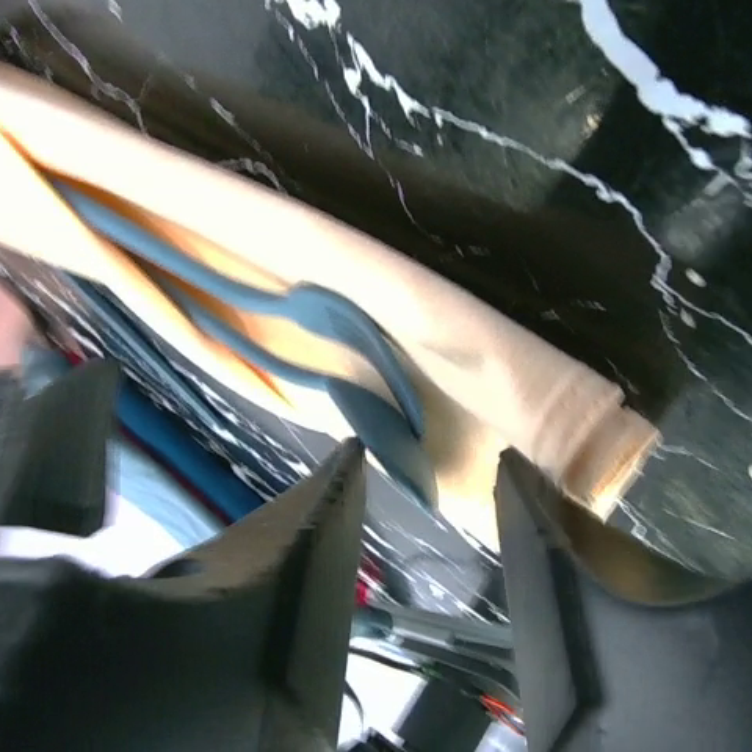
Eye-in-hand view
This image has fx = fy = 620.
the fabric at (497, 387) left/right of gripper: right
